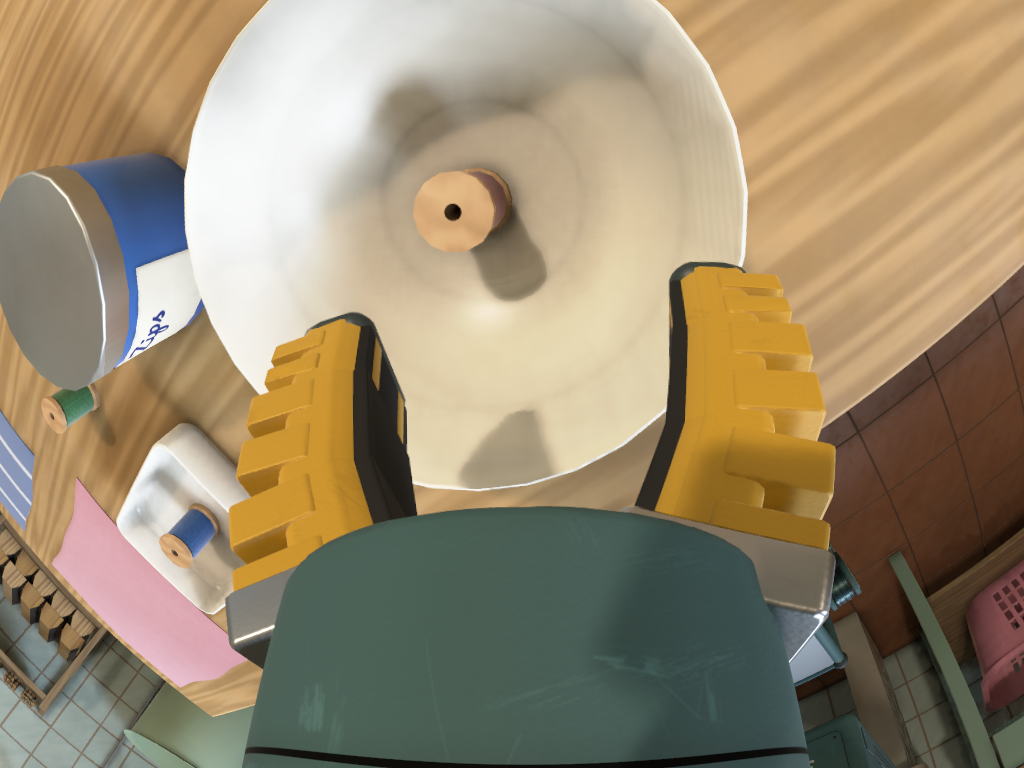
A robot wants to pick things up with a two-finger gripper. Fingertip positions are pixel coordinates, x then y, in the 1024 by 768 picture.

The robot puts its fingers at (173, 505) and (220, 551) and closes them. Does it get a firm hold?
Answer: Yes

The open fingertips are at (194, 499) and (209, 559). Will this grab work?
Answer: Yes

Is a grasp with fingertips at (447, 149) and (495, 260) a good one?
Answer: Yes

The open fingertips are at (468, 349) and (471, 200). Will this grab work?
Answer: No

